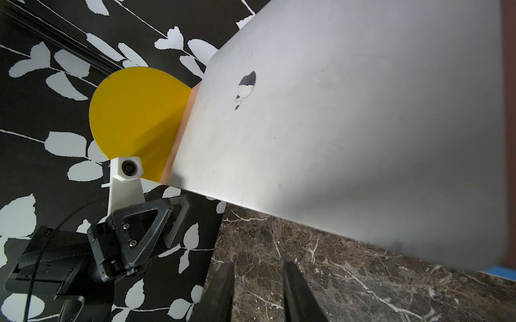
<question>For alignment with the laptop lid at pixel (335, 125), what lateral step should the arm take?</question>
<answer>Close to 4.4 centimetres right.</answer>
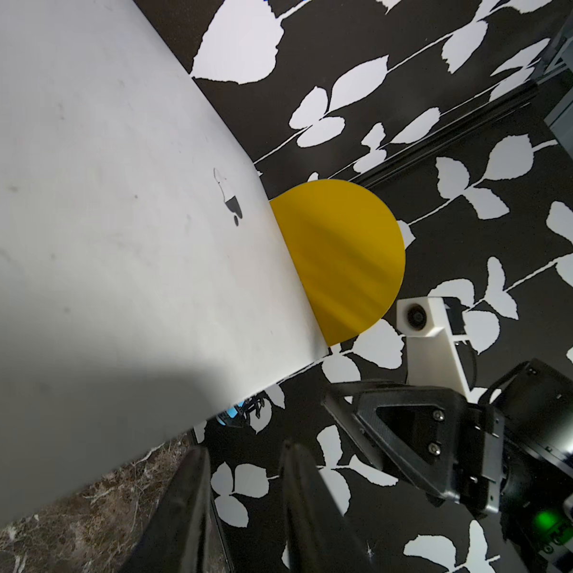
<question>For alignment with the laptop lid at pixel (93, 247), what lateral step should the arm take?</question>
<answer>Close to 3.5 centimetres left.</answer>
